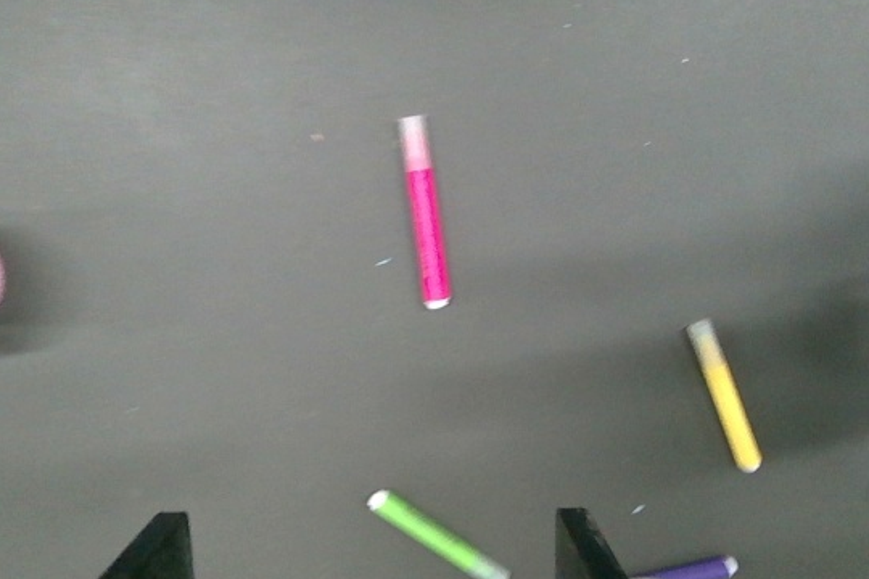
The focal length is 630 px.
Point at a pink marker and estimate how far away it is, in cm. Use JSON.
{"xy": [422, 192], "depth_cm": 42.7}
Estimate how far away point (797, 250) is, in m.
0.455
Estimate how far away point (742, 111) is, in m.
0.429
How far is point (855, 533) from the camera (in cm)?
51.9
